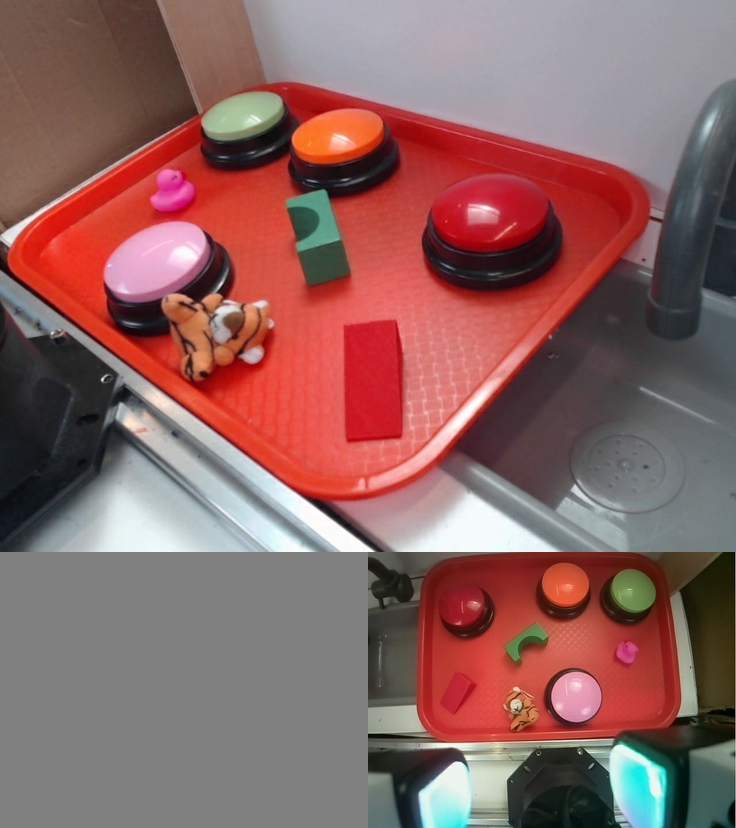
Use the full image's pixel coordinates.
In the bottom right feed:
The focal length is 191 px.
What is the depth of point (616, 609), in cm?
29.0
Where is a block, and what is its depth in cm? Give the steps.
Pixel: (524, 643)
Opposite edges: (509, 655), (544, 630)
Size in pixels = √((544 − 509)² + (655 − 630)²) = 43 px
Real size ≈ 6.2 cm
Depth = focal length × real size ÷ size in pixels = 191 × 6.2 ÷ 43 = 27.5 cm
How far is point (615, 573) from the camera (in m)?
0.313
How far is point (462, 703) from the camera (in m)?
0.290
